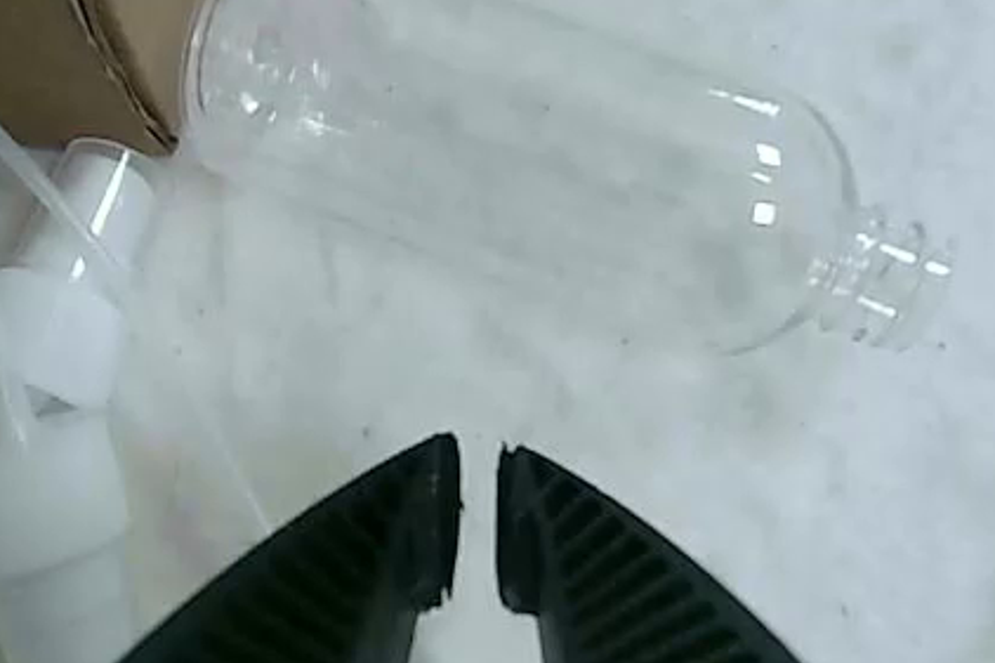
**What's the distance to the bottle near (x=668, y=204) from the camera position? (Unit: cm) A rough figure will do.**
The depth is 19cm.

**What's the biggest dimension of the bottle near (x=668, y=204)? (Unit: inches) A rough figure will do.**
Probably 5in.

